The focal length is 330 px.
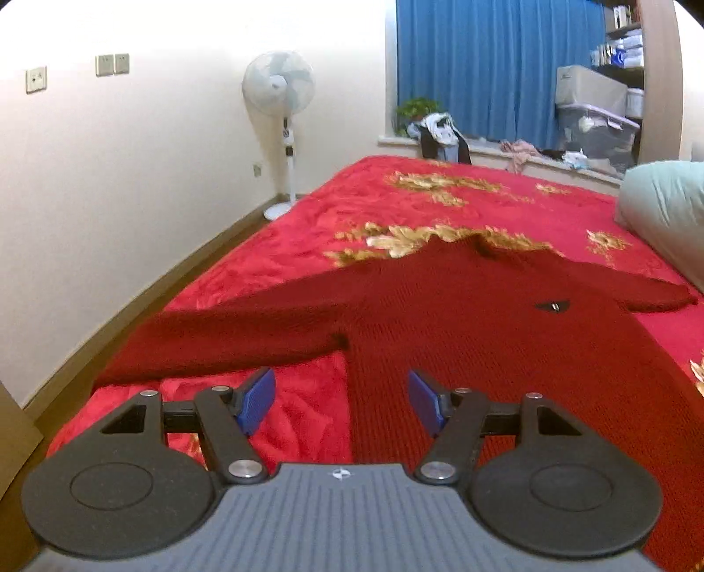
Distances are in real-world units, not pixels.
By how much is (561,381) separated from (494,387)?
9.2cm

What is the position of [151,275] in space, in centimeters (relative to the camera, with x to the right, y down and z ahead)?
(-87.8, -8.7, 130.8)

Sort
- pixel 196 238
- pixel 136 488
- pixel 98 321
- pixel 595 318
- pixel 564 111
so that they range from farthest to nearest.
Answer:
pixel 564 111 > pixel 196 238 > pixel 98 321 > pixel 595 318 > pixel 136 488

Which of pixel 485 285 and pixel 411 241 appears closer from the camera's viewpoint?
pixel 485 285

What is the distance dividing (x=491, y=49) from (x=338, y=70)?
1320mm

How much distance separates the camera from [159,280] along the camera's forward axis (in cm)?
135.7

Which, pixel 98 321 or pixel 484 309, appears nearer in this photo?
pixel 484 309

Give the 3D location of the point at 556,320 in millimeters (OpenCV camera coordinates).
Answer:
(304, 38, 398)

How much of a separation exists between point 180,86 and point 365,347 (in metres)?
1.546

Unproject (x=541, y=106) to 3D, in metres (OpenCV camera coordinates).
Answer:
(1.589, -1.518, 1.960)

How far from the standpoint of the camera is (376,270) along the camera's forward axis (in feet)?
1.637

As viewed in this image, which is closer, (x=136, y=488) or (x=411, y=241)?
(x=136, y=488)

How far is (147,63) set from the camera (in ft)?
3.075

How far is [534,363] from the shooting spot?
0.334 metres

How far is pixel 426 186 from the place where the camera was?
105.2 cm

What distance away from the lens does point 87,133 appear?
80.0 centimetres

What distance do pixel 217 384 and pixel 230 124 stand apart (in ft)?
5.864

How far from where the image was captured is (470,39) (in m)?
1.877

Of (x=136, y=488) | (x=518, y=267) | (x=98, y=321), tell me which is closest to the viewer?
(x=136, y=488)

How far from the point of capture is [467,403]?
90 mm

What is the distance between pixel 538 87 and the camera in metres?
1.888

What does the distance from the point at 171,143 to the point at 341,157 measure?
114.3cm

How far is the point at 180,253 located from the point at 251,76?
3.702 ft
